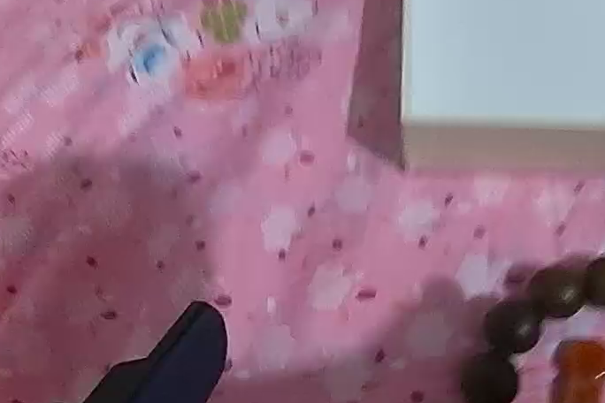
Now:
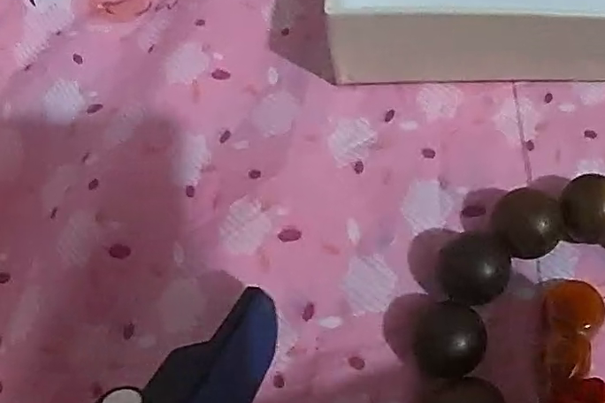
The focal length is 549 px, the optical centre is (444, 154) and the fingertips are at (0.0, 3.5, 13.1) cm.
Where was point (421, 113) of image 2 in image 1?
[474, 198]
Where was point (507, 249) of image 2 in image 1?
[540, 311]
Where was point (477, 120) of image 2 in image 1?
[519, 205]
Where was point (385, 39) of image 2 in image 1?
[448, 137]
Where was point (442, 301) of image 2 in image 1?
[487, 352]
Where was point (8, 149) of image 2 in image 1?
[117, 208]
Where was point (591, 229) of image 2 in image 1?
out of view
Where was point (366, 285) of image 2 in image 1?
[427, 336]
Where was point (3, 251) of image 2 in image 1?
[110, 293]
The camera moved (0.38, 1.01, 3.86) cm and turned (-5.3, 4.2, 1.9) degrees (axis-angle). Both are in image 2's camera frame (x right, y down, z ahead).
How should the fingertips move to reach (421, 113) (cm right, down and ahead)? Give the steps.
Same point in image 1: (474, 198)
Lens distortion: small
Without the rotation = (474, 198) rotated by (5.3, -4.2, -1.9) degrees = (434, 147)
Shift in y = 147 - 113 = 34 px
Pixels from centre = 147 - 154 = -7 px
Depth = (focal length * move down - pixels from centre * move ahead) / shift = (549 * 1.01 - (-7) * 3.86) / 34 = (554.49 - (-27.02)) / 34 = 581.51 / 34 = 17.1 cm
Right of the camera = (x - centre x) * depth / focal length = (421 - 444) * 17.1 / 549 = -0.7 cm
Down from the camera = (y - centre y) * depth / focal length = (113 - 154) * 17.1 / 549 = -1.3 cm
Offset = (right, down, depth) - fingertips = (-0.7, -1.3, 17.1) - (0.0, 3.5, 13.1) = (-0.7, -4.8, 4.0) cm
Is that point where the fingertips would close? no
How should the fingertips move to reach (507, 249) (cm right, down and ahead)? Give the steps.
Same point in image 1: (540, 311)
Lens distortion: small
Without the rotation = (540, 311) rotated by (5.3, -4.2, -1.9) degrees = (502, 254)
Shift in x = 502 - 507 = -5 px, too small to triangulate
Depth: about 14.0 cm
Right of the camera = (x - centre x) * depth / focal length = (507 - 444) * 14.0 / 549 = 1.6 cm
Down from the camera = (y - centre y) * depth / focal length = (249 - 154) * 14.0 / 549 = 2.4 cm
Offset = (right, down, depth) - fingertips = (1.6, 2.4, 14.0) - (0.0, 3.5, 13.1) = (1.6, -1.1, 0.9) cm
Is that point where the fingertips would close? maybe
